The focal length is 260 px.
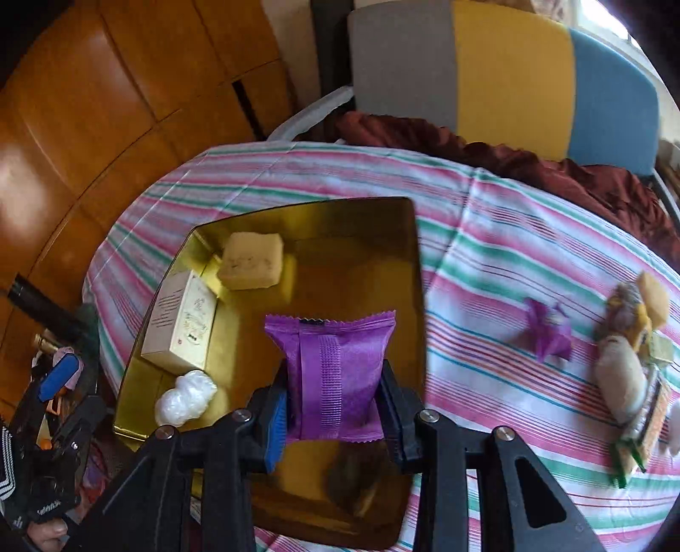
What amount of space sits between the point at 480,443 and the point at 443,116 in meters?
0.886

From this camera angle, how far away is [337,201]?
0.241 meters

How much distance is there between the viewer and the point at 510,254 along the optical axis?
221mm

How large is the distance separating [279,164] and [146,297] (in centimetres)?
32.0

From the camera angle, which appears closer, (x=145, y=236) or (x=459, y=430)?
(x=459, y=430)

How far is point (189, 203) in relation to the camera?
45.2 centimetres

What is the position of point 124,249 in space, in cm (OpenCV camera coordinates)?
(-47.9, -10.7, 44.8)

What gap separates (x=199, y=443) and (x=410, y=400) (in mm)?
75

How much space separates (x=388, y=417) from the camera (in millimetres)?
84

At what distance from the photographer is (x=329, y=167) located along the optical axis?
373 millimetres

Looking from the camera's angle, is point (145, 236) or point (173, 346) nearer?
point (173, 346)

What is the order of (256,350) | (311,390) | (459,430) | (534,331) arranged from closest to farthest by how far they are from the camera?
(459,430) → (311,390) → (534,331) → (256,350)

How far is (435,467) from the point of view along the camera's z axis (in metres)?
0.056

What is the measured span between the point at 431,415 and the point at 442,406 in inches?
4.56

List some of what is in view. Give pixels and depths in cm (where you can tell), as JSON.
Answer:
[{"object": "rolled cloth", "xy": [629, 374]}, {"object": "gold tin", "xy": [419, 297], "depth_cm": 17.2}, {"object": "white plastic ball", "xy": [185, 399], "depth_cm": 18.4}, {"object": "small purple wrapper", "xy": [546, 336], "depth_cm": 14.6}, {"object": "yellow sponge", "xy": [253, 261], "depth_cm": 26.0}, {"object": "purple snack packet", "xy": [334, 374], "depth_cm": 9.8}]

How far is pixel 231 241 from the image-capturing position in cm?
27.4

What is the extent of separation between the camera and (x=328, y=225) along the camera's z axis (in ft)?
0.886

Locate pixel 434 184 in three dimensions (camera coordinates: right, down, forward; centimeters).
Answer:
(12.8, -14.4, 29.8)
